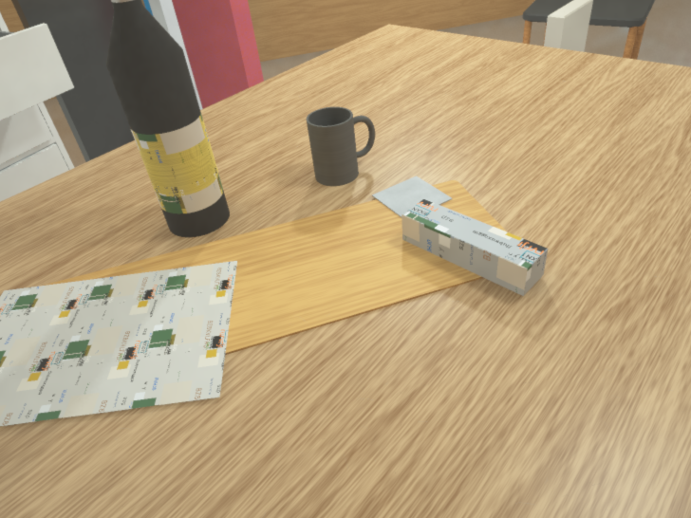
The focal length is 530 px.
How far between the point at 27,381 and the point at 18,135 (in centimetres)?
104.5

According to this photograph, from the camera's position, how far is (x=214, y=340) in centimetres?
57.1

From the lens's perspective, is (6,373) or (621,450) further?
(6,373)

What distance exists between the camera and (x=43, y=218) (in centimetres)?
81.0

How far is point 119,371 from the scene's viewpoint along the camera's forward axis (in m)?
0.551

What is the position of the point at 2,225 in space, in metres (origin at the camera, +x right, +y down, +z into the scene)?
(-0.518, -0.051, 0.807)

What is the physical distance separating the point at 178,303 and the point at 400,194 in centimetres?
33.5

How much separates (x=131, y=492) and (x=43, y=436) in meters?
0.120

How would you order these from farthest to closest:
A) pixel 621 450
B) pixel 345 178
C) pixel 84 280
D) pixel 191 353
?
pixel 345 178, pixel 84 280, pixel 191 353, pixel 621 450

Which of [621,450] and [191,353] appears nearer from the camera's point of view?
[621,450]

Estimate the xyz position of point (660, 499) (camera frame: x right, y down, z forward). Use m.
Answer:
(0.239, 0.183, 0.398)

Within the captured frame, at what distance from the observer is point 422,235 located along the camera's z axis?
2.103ft

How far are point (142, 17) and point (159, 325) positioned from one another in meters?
0.341

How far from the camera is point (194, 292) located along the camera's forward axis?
2.085 feet

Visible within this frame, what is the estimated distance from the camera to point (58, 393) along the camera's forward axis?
53.7 cm

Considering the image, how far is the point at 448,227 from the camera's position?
2.030 feet

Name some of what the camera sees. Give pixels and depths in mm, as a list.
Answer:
- box (475, 246): 587 mm
- mug (336, 144): 755 mm
- tile (410, 195): 748 mm

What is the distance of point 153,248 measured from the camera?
721 millimetres
